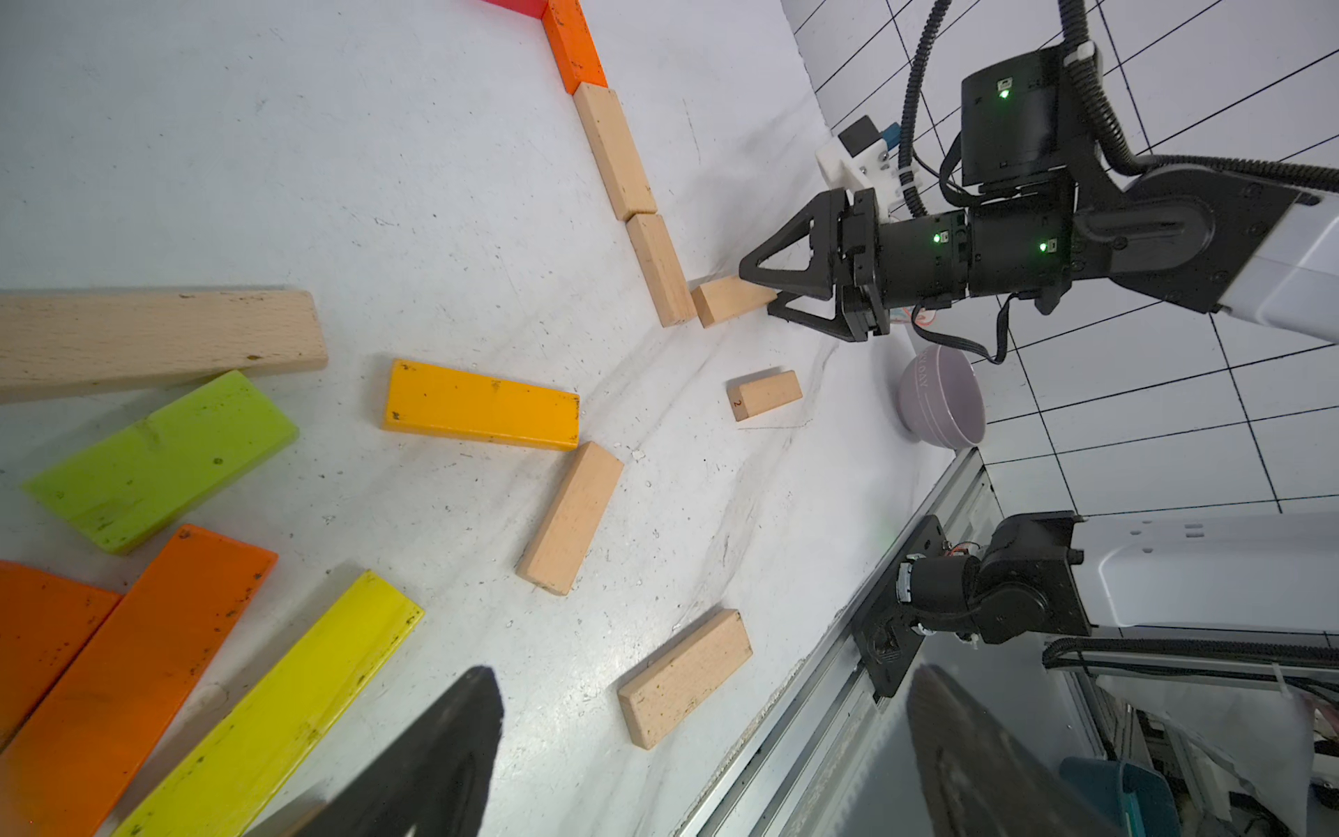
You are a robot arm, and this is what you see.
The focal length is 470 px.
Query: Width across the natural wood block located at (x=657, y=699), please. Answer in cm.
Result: Approx. 3.5cm
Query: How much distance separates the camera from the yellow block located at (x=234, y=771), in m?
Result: Approx. 0.154m
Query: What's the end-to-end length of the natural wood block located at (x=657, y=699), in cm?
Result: Approx. 9.0cm
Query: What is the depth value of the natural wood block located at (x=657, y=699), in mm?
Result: Approx. 255mm
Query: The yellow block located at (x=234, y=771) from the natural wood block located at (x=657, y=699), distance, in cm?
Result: Approx. 16.9cm
